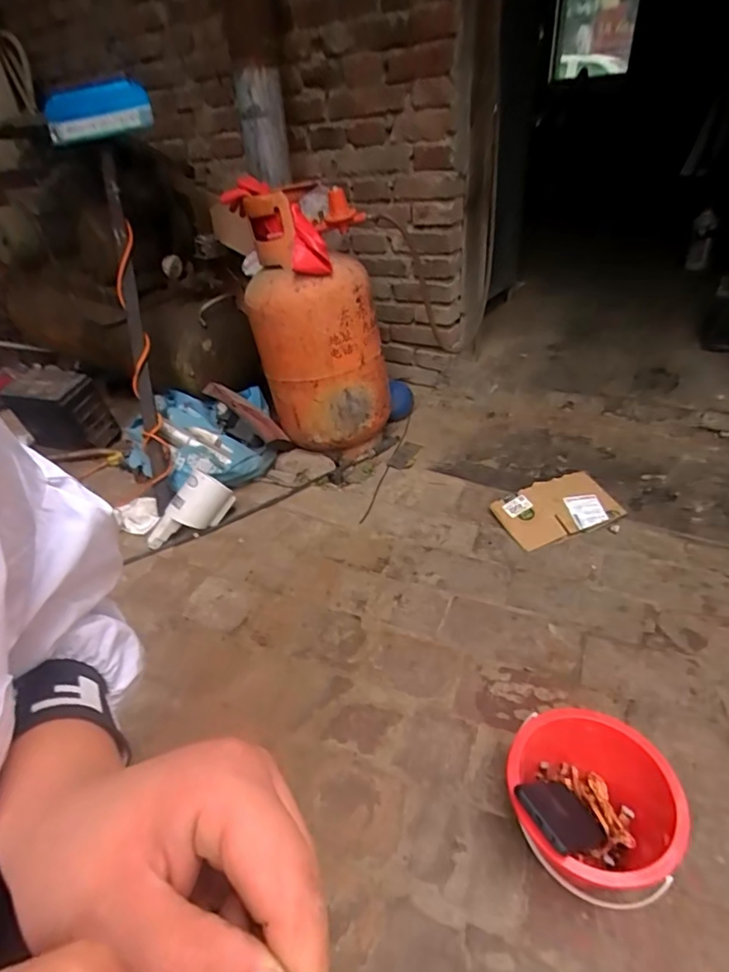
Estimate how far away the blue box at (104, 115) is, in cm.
128.2
